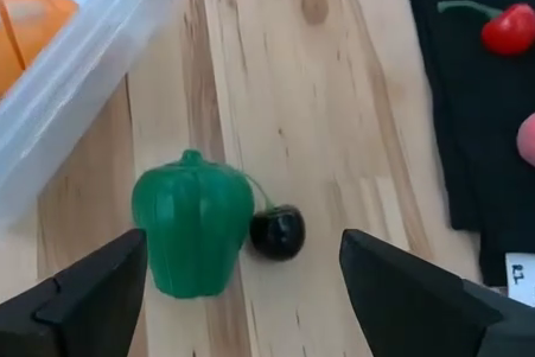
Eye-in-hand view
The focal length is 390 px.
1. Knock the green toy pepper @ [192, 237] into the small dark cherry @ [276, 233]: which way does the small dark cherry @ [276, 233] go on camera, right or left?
right
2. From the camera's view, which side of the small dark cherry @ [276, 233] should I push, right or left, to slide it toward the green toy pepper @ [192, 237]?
right
